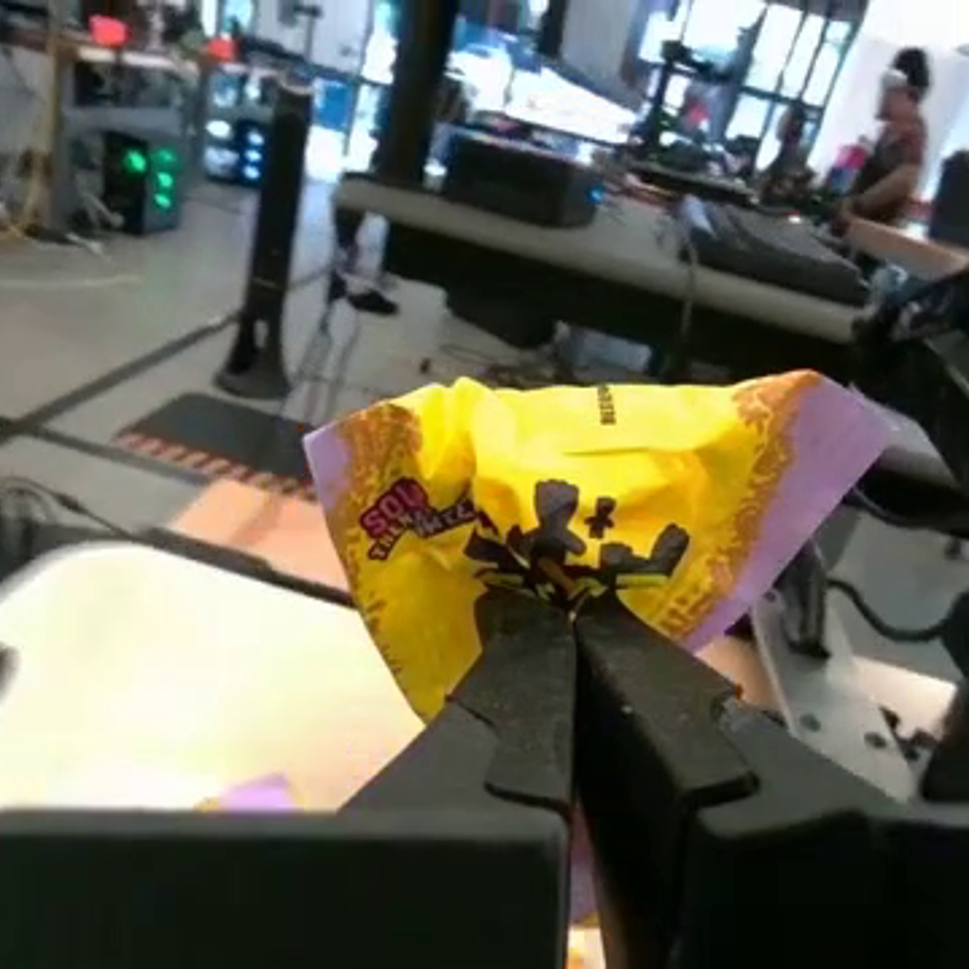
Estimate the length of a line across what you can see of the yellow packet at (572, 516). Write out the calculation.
Physical size ≈ 6.7 cm
Opposite edges: (346, 575), (883, 436)
Size in pixels = √((883 - 346)² + (575 - 436)²) = 555 px
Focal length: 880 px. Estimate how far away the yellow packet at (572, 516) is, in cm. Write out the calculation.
Distance = focal length · physical size / size in pixels = 880 · 6.7 / 555 = 10.6 cm
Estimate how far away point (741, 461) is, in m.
0.10
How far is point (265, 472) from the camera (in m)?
2.35
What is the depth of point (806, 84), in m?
3.76
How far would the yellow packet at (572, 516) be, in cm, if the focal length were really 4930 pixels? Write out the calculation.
Distance = focal length · physical size / size in pixels = 4930 · 6.7 / 555 = 59.5 cm
